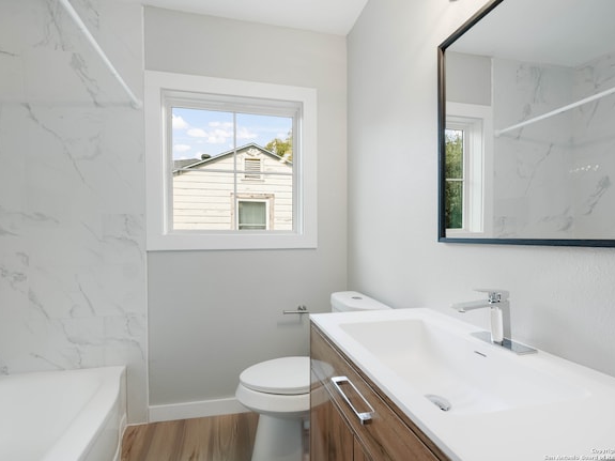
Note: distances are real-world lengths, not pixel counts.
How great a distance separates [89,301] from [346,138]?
1.88 metres

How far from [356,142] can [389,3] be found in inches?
27.9

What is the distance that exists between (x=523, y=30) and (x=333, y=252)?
4.77 feet

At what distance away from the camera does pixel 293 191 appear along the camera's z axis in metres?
2.09

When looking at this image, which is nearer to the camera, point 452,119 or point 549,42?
point 549,42

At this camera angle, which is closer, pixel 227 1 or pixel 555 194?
pixel 555 194

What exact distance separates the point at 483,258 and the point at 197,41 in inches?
75.6

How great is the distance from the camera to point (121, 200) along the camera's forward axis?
170 centimetres

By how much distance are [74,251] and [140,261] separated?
0.35 meters

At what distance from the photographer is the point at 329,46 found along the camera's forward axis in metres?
2.02

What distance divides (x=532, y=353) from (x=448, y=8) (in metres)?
1.17

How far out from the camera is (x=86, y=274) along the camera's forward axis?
65.3 inches

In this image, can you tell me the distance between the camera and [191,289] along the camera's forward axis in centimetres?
181

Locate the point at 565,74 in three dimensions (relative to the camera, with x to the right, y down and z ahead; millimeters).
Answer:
(628, -382, 765)

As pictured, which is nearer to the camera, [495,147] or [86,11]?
[495,147]

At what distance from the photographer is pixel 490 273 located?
38.3 inches

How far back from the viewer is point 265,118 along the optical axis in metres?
2.03

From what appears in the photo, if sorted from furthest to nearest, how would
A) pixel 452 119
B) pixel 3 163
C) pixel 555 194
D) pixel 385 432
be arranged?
pixel 3 163, pixel 452 119, pixel 555 194, pixel 385 432

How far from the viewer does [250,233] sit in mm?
1941

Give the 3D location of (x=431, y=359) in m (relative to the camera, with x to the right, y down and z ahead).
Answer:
(0.41, 0.43, 1.02)

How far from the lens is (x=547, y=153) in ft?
2.60

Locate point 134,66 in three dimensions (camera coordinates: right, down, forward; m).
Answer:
(-1.02, -0.96, 1.71)

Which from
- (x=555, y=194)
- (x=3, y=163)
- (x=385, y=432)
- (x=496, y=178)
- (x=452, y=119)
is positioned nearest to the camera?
(x=385, y=432)
